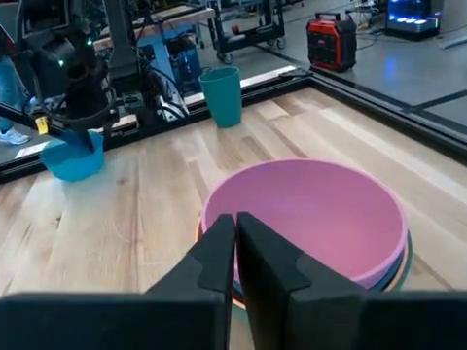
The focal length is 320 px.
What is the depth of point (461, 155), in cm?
39.1
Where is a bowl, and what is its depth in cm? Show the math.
Location: (73, 159)
Edge pixels: (41, 156), (104, 156)
Size in the image = 104 - 41 = 63 px
Physical size ≈ 10.9 cm
Distance = focal length · physical size / size in the image = 320 · 10.9 / 63 = 55.4 cm
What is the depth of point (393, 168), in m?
0.407
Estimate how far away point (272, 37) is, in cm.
358.0
